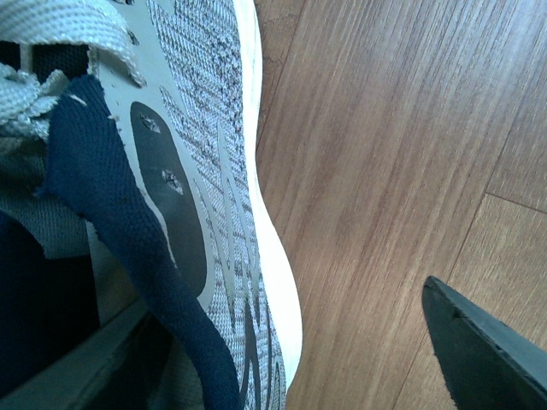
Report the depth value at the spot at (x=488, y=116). It's about 6.0 in away.
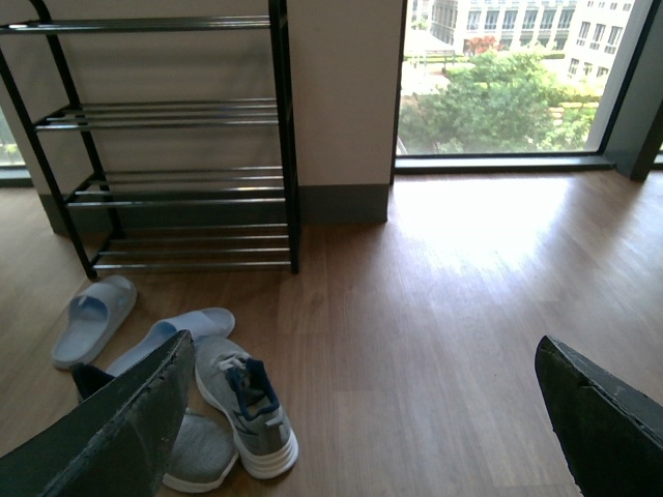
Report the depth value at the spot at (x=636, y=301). It's about 35.7 in away.
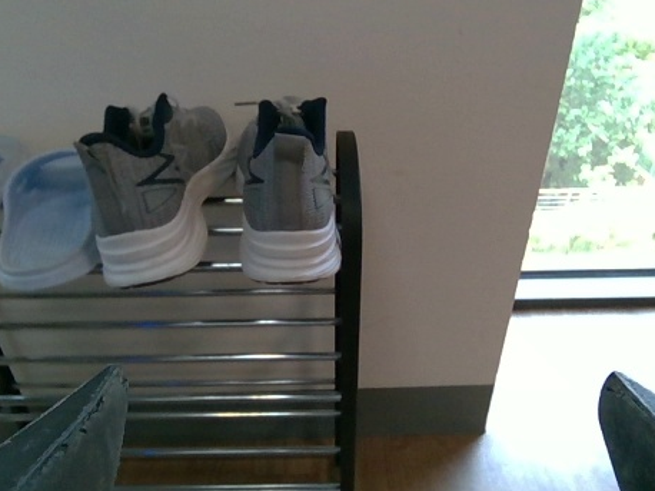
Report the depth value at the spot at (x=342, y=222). It's about 17.4 in away.
